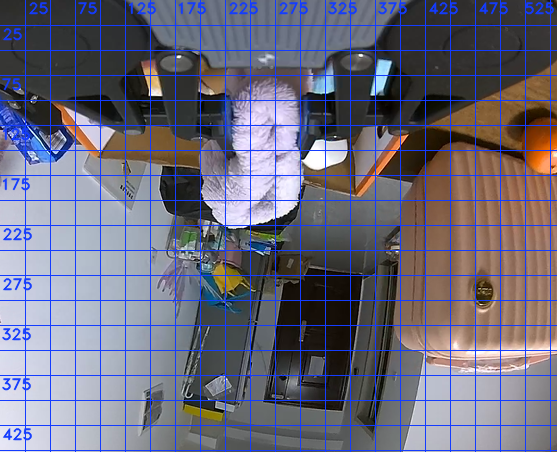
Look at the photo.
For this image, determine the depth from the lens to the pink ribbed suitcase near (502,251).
244 millimeters
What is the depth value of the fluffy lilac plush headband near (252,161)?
129 millimeters
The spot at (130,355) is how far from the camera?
1453 millimeters
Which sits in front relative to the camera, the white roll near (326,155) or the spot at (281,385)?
The white roll near (326,155)
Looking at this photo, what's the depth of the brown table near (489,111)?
247 millimeters
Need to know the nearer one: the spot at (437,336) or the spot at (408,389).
The spot at (437,336)
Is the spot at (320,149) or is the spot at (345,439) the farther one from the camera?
The spot at (345,439)
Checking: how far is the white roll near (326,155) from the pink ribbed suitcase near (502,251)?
204 millimeters
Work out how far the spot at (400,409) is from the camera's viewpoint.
2231 millimeters
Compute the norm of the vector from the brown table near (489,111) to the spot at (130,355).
1787 millimeters
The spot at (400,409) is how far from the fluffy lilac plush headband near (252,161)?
2896 millimeters
